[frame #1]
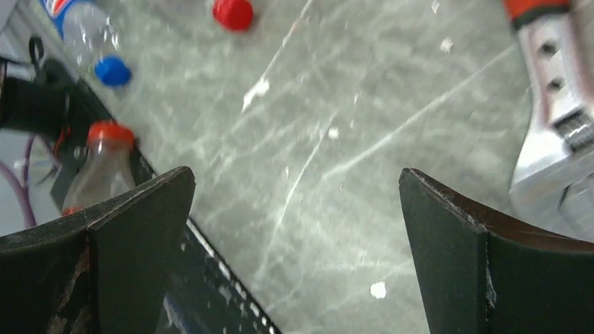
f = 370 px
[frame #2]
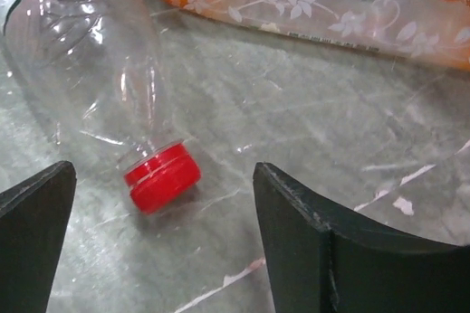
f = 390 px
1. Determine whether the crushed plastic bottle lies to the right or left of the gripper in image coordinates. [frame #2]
left
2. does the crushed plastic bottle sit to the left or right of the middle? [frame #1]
left
